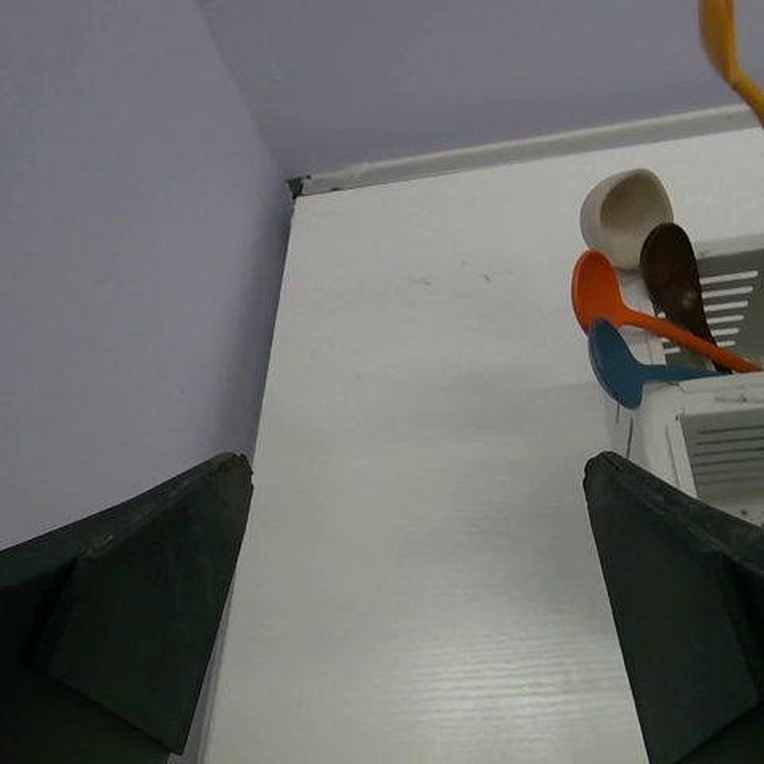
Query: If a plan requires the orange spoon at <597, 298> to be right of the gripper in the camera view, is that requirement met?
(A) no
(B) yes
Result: B
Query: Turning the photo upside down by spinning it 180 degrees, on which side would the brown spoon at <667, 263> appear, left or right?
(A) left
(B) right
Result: A
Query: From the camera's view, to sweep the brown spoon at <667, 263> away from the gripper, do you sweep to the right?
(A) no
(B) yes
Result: B
